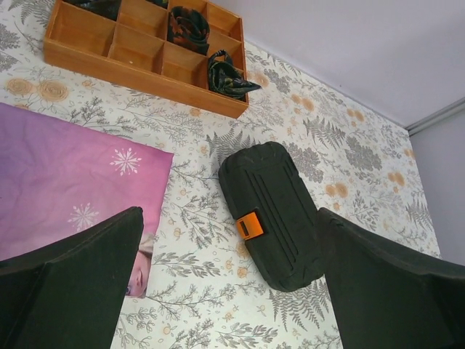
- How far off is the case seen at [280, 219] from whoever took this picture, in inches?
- The case seen at [280, 219] sits about 18.0 in away.
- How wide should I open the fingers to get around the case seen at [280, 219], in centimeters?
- Looks like 14.5 cm.
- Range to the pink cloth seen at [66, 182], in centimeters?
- The camera is 35.0 cm from the pink cloth seen at [66, 182].
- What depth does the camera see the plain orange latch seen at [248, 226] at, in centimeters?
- I'd estimate 45.1 cm.
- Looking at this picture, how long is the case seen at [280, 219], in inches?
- Roughly 9.5 in.
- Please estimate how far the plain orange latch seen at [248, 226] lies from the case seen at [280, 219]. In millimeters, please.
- ~52 mm
